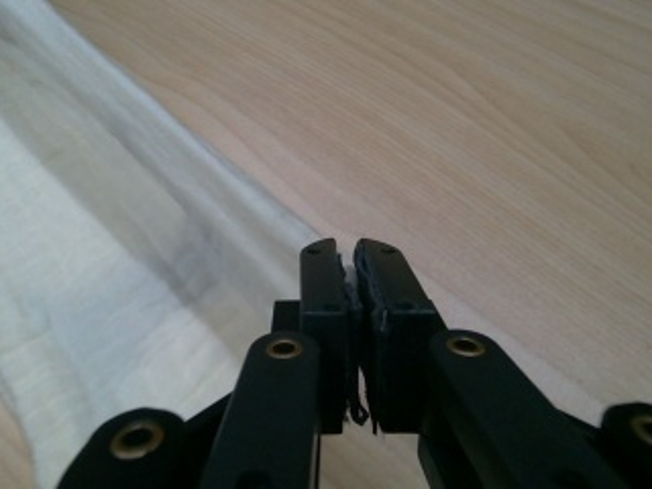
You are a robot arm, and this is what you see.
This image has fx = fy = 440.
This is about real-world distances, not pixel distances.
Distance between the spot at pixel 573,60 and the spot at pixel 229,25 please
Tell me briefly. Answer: Roughly 18.8 cm.
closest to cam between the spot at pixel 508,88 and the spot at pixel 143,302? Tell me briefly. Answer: Looks like the spot at pixel 143,302.
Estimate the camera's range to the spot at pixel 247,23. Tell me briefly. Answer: Roughly 25.2 cm.
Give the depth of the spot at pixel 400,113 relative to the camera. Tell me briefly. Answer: Roughly 21.4 cm.
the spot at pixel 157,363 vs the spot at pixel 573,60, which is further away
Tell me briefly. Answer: The spot at pixel 573,60, it's more distant.
